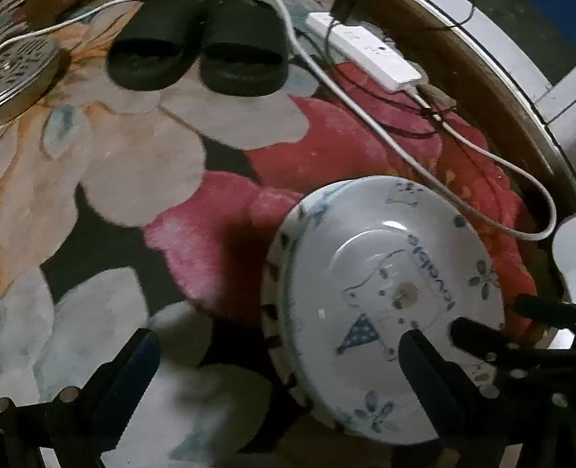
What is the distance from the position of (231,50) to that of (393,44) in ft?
1.188

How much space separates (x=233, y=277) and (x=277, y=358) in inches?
2.71

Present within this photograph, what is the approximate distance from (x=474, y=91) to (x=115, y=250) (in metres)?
0.566

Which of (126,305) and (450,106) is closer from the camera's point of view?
(126,305)

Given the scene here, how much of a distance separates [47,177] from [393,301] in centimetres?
29.9

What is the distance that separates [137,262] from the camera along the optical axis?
0.184 metres

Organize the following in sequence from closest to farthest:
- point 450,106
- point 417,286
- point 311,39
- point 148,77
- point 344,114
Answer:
1. point 417,286
2. point 148,77
3. point 344,114
4. point 311,39
5. point 450,106

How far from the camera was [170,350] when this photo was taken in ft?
0.553

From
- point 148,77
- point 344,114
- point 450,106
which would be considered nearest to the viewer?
point 148,77

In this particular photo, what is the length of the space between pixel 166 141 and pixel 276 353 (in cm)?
19.2

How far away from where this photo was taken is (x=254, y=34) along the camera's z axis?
257mm

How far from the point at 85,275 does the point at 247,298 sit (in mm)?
120

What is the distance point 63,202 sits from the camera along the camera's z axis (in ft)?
0.594

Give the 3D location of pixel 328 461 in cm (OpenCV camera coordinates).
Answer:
(3.0, 16.3, 16.1)

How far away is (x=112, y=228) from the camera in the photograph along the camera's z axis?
0.187 meters

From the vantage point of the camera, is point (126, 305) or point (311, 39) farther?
point (311, 39)

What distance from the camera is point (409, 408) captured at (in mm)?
158

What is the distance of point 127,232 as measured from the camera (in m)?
0.190

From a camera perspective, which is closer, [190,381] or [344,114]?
[190,381]

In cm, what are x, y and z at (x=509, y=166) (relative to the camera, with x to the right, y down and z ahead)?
(28.5, -9.1, 28.7)

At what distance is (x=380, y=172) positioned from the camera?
0.281m

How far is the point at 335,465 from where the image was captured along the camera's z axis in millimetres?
159

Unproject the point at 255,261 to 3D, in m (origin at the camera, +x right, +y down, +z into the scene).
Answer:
(-0.023, 0.020, 0.210)
